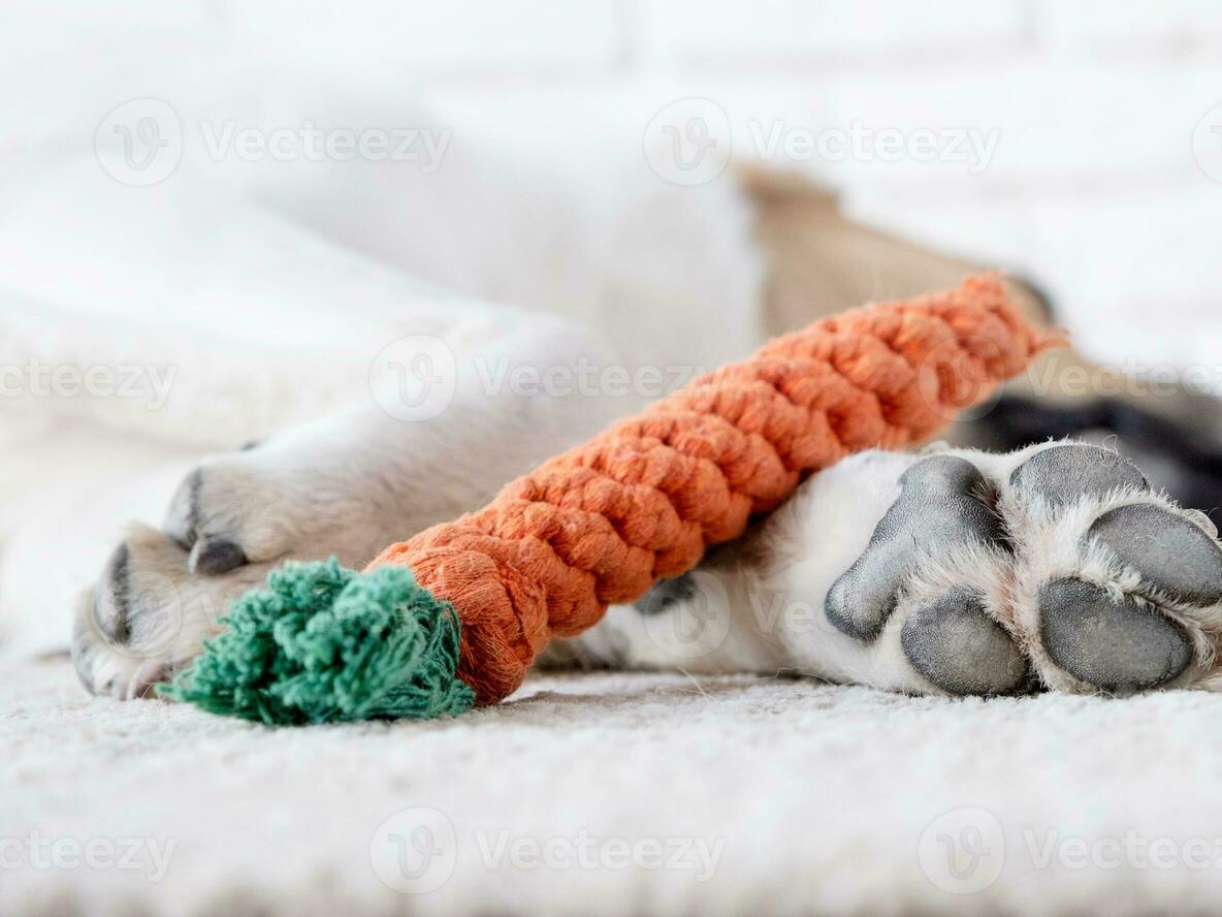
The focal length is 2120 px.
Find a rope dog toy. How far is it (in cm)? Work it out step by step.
Location: (601, 516)
Opposite edges: (213, 710), (1020, 311)
Span in pixels = sqrt((1020 - 213)^2 + (710 - 311)^2) = 900 px
Physical span ≈ 18.0 cm
Distance = focal length * physical span / span in pixels = 2120 * 18.0 / 900 = 42.4 cm
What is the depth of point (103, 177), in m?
0.628
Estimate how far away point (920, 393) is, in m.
0.472
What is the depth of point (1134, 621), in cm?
37.5
